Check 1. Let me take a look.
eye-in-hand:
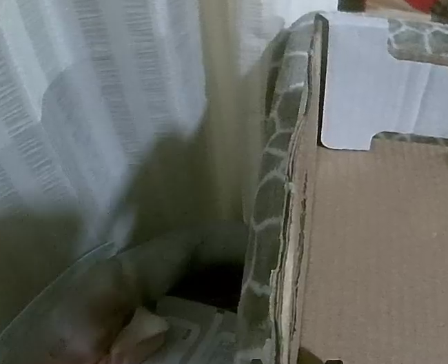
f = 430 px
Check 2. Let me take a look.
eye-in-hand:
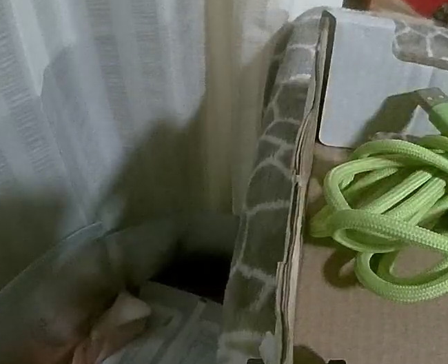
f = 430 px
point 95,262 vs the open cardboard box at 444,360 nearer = open cardboard box at 444,360
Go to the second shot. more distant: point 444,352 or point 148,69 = point 148,69
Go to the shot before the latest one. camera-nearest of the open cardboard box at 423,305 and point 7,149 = open cardboard box at 423,305
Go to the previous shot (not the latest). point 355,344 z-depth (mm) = 125
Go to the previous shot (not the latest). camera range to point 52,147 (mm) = 315
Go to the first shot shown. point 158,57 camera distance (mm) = 307
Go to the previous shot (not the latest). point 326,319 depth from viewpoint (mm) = 131
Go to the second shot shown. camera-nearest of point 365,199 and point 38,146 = point 365,199
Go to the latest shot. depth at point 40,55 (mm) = 252
